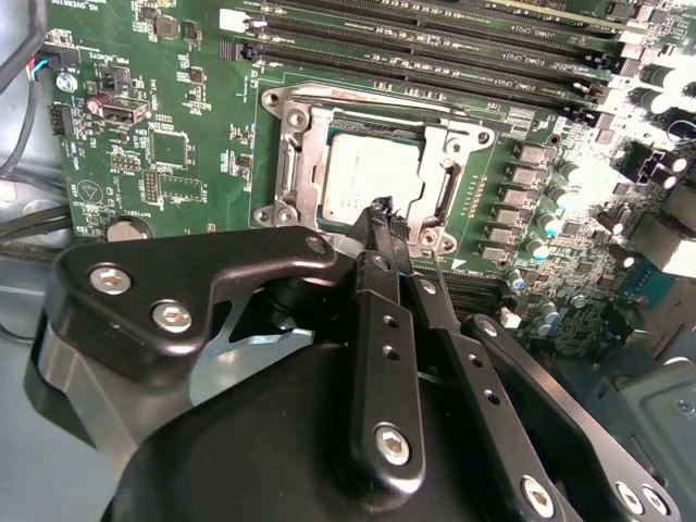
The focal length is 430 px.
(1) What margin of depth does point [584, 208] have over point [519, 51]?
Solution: 3.7 cm.
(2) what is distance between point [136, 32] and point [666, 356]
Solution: 28.5 cm.
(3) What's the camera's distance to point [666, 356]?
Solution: 21.3 cm.
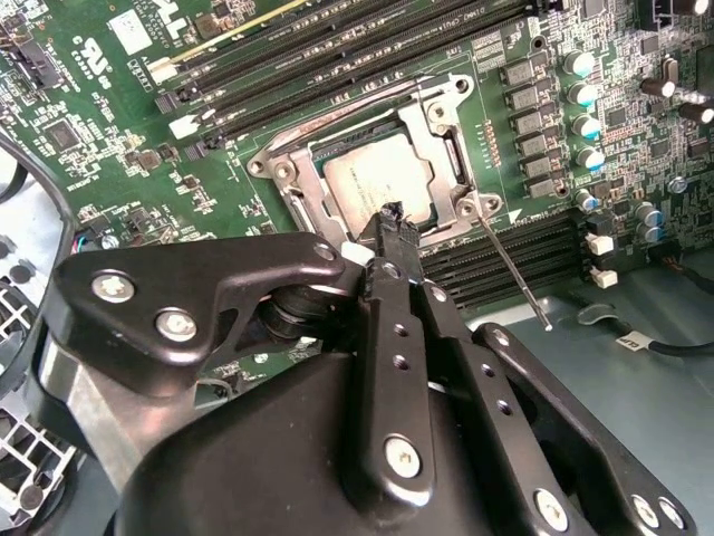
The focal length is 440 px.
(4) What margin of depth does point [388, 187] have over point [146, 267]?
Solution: 11.4 cm.
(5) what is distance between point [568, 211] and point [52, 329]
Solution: 20.6 cm.
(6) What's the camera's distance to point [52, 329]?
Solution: 7.0 cm.
